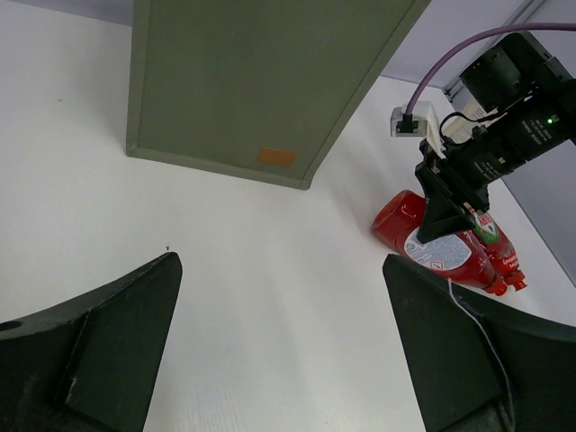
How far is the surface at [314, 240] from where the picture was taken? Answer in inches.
18.3 inches
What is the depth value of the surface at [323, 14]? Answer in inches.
12.4 inches
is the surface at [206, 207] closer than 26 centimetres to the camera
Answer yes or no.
no
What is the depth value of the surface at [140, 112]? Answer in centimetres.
38.0 centimetres
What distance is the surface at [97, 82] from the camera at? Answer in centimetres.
46.3 centimetres
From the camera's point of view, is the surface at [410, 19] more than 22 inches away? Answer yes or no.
no
